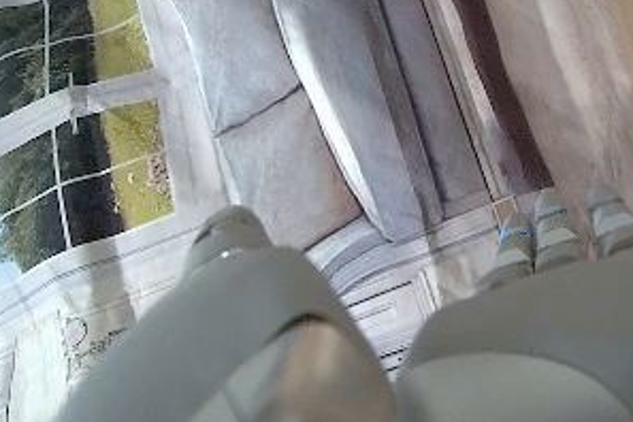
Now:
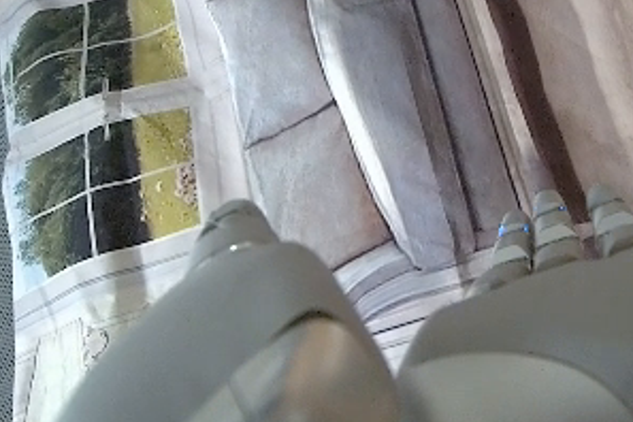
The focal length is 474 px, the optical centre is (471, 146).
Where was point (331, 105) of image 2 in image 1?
[298, 89]
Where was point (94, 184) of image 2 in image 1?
[64, 178]
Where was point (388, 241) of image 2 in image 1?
[360, 217]
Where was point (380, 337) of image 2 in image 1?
[356, 314]
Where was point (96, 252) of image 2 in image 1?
[70, 245]
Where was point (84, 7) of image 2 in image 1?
[43, 3]
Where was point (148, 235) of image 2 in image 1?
[121, 226]
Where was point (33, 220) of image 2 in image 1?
[3, 218]
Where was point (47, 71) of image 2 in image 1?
[9, 69]
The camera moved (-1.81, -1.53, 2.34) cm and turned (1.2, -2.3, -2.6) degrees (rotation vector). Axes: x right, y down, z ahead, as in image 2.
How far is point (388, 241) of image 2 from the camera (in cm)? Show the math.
Match in image 1: (360, 217)
Lens distortion: small, but non-square pixels can throw off triangulation
Depth by eye ≈ 52.0 cm
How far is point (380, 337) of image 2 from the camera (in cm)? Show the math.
Match in image 1: (356, 314)
Lens distortion: small, but non-square pixels can throw off triangulation
Depth by eye ≈ 50.6 cm
